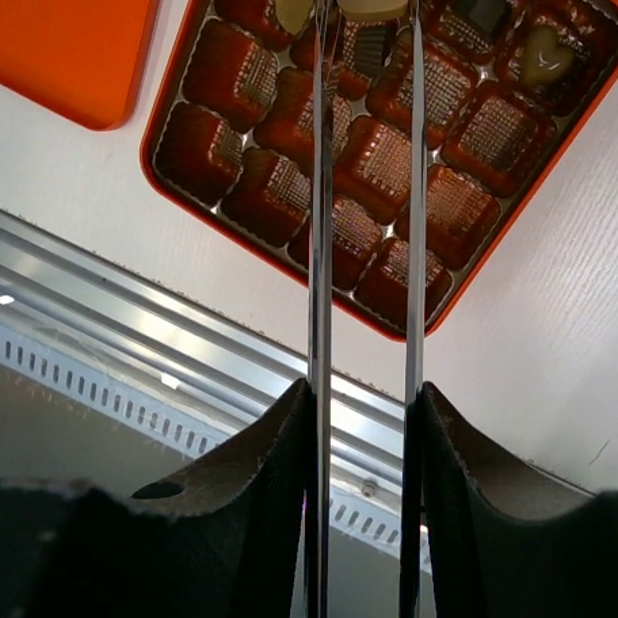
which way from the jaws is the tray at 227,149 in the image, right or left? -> left
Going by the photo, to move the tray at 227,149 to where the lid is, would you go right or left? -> left
